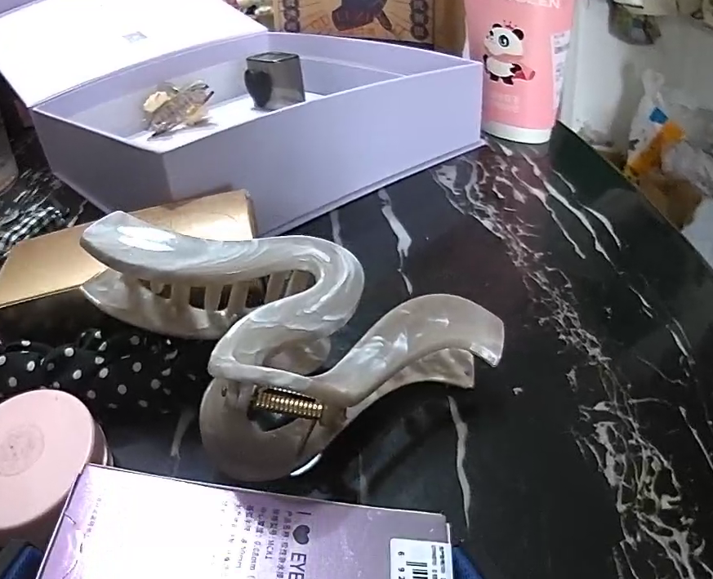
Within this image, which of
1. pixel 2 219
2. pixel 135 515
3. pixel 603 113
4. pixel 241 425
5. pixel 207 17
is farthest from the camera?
pixel 603 113

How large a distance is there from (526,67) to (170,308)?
0.923 ft

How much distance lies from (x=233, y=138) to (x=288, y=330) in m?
0.106

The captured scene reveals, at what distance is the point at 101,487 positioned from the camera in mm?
96

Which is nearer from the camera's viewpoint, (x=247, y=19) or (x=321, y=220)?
(x=321, y=220)

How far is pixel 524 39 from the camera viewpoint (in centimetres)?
28.7

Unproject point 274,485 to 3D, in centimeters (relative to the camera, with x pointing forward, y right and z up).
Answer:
(13.1, -2.2, -5.4)

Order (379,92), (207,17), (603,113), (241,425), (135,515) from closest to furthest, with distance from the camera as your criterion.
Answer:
1. (135,515)
2. (241,425)
3. (379,92)
4. (207,17)
5. (603,113)

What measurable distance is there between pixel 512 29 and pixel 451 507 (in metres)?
0.289

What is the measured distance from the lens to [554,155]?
1.066 feet

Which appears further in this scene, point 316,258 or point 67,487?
point 316,258

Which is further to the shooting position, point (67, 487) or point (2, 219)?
point (2, 219)

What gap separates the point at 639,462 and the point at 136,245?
16.4 centimetres

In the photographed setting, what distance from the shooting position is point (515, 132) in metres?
0.335

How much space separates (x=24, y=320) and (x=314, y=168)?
142mm

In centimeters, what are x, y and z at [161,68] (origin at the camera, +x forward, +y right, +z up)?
(36.0, -14.4, 18.7)

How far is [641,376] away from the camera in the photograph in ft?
0.545

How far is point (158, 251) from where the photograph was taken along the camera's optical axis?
124 millimetres

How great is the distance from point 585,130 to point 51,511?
91.15 inches

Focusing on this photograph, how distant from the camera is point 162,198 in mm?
193

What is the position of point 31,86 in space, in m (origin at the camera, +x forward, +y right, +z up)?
(0.310, -0.234, 0.174)

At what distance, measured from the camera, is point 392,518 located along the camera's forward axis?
0.105 m

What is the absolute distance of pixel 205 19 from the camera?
0.405 meters
